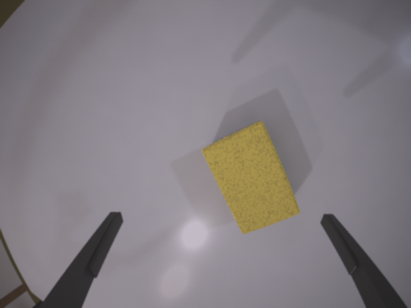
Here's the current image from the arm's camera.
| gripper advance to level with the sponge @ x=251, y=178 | 2.6 in. |
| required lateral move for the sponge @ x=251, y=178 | Right. |
